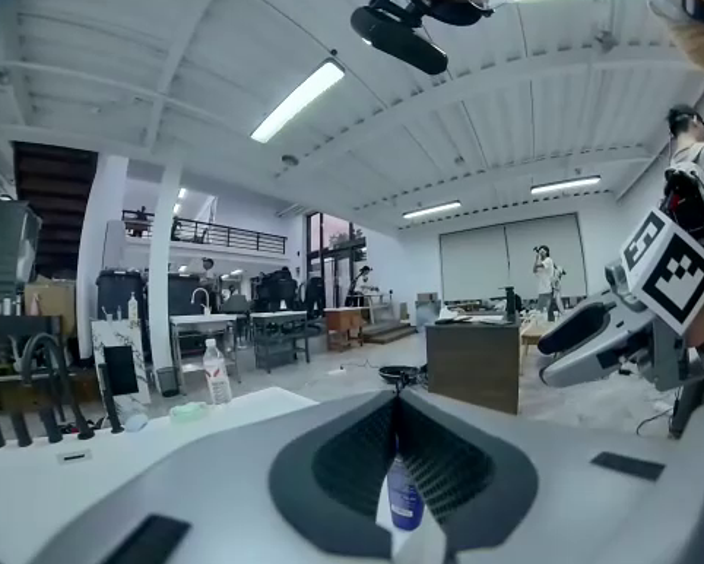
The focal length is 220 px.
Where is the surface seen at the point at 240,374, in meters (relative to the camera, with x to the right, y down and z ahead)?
(-1.530, 1.227, 2.773)

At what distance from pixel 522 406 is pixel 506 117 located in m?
3.06

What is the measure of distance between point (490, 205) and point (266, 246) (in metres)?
6.49

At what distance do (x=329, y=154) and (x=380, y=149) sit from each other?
0.71m

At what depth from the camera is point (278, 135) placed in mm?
2420

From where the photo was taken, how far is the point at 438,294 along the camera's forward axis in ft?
16.70

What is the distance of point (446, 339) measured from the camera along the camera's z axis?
1043 mm

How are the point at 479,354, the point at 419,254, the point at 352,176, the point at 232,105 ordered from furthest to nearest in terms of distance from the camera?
the point at 419,254 → the point at 352,176 → the point at 232,105 → the point at 479,354

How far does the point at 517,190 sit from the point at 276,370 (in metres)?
5.27

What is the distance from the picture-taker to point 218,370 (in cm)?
67.4

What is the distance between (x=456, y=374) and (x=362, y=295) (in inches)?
176.53

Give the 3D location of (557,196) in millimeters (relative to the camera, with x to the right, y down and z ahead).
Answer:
(4315, -1906, 3365)

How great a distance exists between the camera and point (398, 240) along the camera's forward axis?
564.6cm

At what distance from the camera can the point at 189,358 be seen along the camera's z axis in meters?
2.47

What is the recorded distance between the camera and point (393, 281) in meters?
5.76

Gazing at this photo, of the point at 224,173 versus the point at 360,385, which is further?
the point at 224,173

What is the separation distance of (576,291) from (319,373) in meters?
5.41

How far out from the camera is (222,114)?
1.98 m

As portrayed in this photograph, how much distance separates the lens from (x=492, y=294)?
448.9 centimetres

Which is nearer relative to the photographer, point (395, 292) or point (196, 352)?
point (196, 352)

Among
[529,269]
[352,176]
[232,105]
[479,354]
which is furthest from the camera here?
[529,269]

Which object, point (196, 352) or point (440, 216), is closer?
point (196, 352)

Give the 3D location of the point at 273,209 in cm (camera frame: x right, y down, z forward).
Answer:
(-248.0, -224.8, 675.8)
